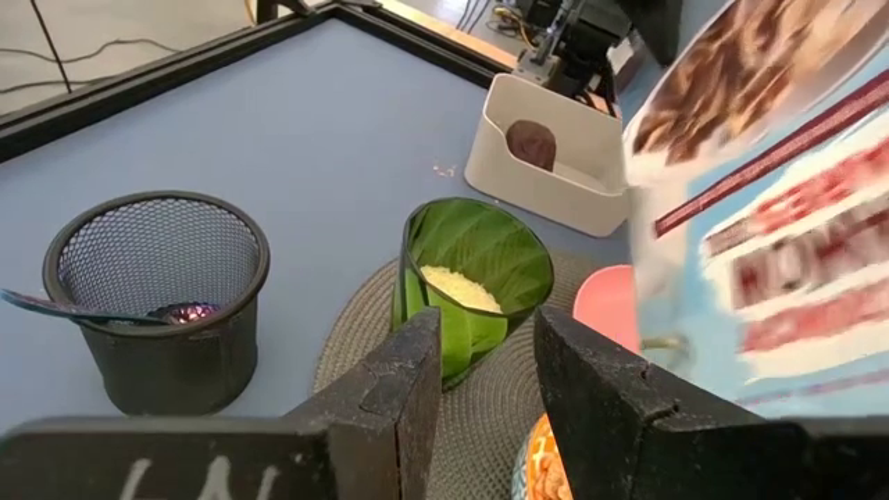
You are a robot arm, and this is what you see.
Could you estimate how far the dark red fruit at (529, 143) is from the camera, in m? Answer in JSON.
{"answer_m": 0.482}

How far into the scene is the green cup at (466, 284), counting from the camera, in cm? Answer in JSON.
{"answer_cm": 31.4}

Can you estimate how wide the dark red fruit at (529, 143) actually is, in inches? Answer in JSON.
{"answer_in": 2.3}

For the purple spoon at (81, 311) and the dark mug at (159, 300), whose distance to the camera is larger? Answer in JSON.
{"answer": "dark mug"}

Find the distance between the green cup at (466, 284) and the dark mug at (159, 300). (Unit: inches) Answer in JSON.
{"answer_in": 7.4}

